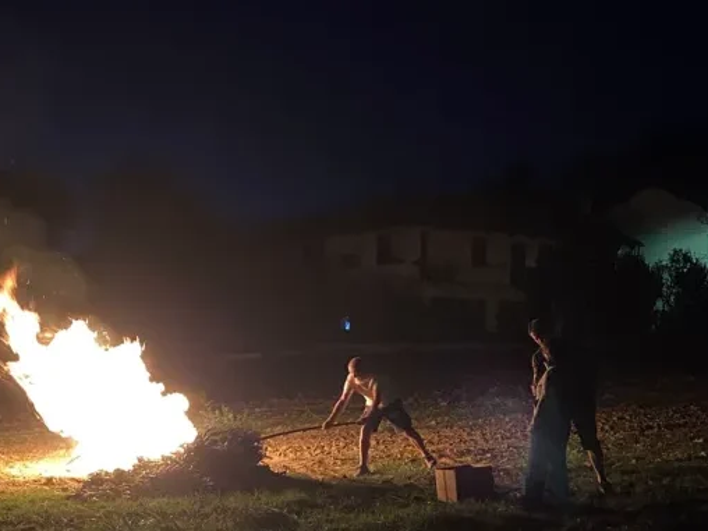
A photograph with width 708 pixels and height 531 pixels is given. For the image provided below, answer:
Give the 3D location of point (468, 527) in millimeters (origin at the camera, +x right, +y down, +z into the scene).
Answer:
(1085, 2475, 9604)

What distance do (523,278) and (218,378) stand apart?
1544 centimetres

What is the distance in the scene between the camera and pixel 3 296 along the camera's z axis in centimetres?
1522

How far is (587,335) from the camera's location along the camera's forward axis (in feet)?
122

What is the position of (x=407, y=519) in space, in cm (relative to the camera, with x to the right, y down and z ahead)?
(52, 247, 990)

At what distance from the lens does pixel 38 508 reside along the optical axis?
36.3 ft

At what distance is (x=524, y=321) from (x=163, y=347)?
14.1 meters

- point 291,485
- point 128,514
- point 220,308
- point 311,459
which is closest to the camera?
point 128,514

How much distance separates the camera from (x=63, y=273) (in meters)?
33.9

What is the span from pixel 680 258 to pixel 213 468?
29698 millimetres

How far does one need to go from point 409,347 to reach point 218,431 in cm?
2145

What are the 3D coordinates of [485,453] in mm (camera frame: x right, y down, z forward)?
(1954, 2793, 15101)

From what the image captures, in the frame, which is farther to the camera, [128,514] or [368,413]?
[368,413]

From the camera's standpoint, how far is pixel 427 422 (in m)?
19.5

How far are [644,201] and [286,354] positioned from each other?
1940cm

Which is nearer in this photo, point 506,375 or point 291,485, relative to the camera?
point 291,485

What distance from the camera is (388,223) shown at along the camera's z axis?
41.8 metres

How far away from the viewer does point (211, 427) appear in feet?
43.6

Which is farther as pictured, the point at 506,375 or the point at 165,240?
the point at 165,240

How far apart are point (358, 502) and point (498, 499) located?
150 centimetres

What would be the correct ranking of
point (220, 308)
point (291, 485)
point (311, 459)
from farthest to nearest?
1. point (220, 308)
2. point (311, 459)
3. point (291, 485)

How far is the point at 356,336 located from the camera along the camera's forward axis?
38386mm

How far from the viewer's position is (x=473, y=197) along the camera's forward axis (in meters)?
43.6
